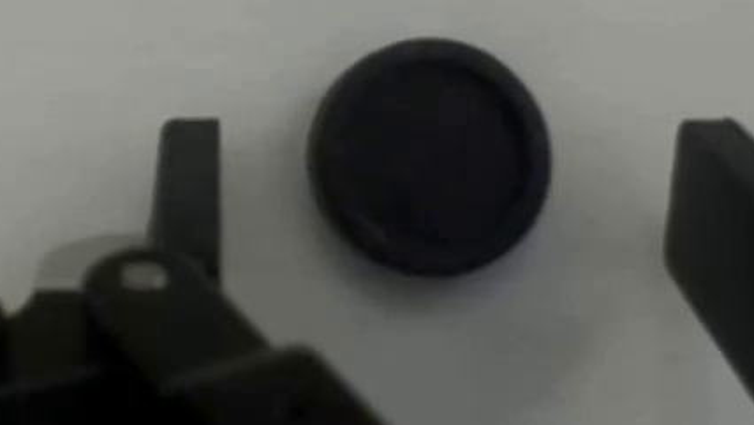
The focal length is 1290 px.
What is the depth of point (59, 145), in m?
0.170
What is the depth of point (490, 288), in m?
0.173
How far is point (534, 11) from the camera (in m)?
0.179
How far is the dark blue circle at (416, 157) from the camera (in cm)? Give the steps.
True size ~ 3.2 cm
Edge pixels: (307, 157), (550, 157)
Size in the image = 550 - 307 = 243 px
Depth = focal length * true size / size in the image = 1290 * 3.2 / 243 = 17.0 cm
